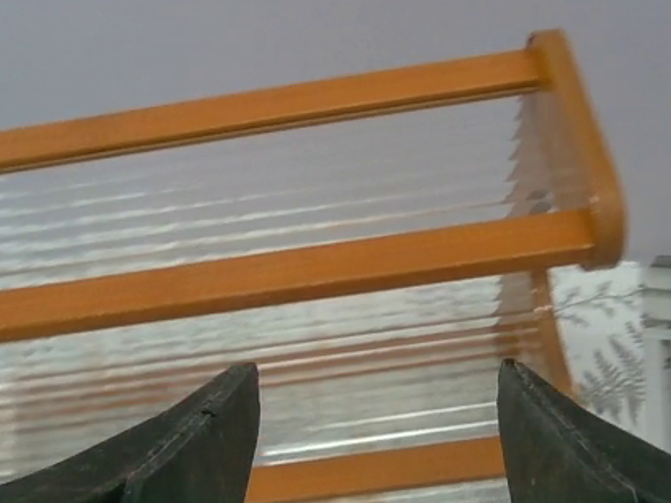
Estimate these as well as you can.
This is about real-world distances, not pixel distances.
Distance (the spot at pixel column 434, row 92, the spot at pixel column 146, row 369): 39.0 cm
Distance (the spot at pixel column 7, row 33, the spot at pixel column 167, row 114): 24.5 cm
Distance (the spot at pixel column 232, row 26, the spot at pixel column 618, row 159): 27.5 cm
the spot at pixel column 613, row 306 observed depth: 50.8 cm
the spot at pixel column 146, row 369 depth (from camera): 54.6 cm
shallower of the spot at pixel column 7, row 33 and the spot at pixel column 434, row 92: The spot at pixel column 434, row 92
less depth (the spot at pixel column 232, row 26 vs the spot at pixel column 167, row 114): The spot at pixel column 167, row 114
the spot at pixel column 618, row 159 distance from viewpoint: 44.0 cm
